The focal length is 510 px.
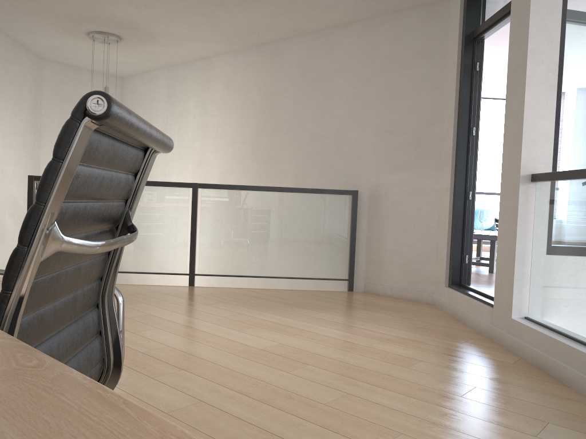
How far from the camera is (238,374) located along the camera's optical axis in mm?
2499

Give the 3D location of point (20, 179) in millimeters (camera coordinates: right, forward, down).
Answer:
(-3535, 6594, -524)

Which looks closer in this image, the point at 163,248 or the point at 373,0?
the point at 373,0

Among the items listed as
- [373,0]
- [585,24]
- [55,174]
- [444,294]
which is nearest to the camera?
[55,174]

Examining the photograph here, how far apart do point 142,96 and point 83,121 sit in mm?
7501

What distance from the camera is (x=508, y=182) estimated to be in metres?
3.27

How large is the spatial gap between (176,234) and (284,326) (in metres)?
1.86

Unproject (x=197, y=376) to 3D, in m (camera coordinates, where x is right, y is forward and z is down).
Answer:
(-0.46, 2.44, 0.76)

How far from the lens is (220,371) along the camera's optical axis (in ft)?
8.29

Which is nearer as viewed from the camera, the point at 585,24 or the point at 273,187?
the point at 585,24

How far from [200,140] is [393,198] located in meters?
3.02

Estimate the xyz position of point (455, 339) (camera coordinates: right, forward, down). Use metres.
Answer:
(1.08, 3.36, 0.79)

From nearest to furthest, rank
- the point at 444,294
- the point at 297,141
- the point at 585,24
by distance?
the point at 585,24
the point at 444,294
the point at 297,141

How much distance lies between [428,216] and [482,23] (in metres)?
1.65

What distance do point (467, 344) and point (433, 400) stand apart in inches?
42.2

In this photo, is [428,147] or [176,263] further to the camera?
[176,263]

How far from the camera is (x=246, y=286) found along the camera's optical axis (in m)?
6.15

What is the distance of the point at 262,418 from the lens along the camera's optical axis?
6.59 ft

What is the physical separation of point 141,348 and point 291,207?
2.44 m

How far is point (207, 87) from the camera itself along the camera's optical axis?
21.8 ft

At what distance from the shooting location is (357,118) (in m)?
5.09

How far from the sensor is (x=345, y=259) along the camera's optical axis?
16.5 feet

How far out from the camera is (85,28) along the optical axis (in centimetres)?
570
